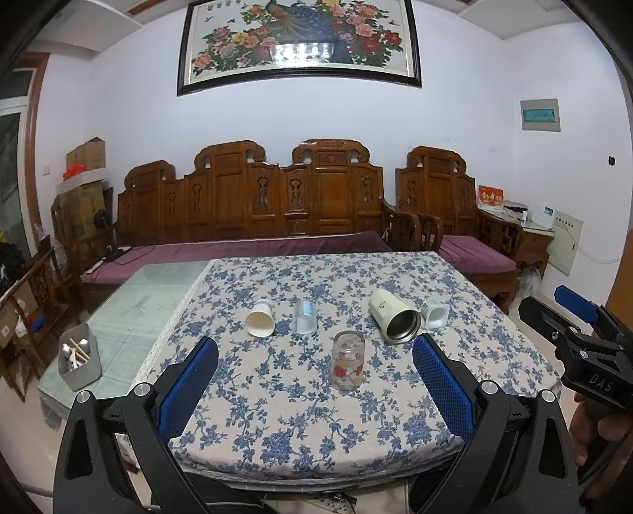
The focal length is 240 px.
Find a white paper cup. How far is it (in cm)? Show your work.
Pixel: (260, 318)
Edge pixels: (245, 318), (274, 318)
Size in the image = 274 - 245 = 29 px
Real size ~ 6.7 cm
Depth = focal length * real size / size in the image = 240 * 6.7 / 29 = 55.4 cm
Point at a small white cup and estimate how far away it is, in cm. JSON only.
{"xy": [435, 313], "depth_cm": 54.8}
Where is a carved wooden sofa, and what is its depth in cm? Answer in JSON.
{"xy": [277, 198], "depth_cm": 156.7}
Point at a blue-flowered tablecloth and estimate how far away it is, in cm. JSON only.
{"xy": [317, 415], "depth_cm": 35.9}
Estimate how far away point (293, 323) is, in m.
0.601
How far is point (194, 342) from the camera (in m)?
0.518
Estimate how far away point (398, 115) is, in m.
1.420
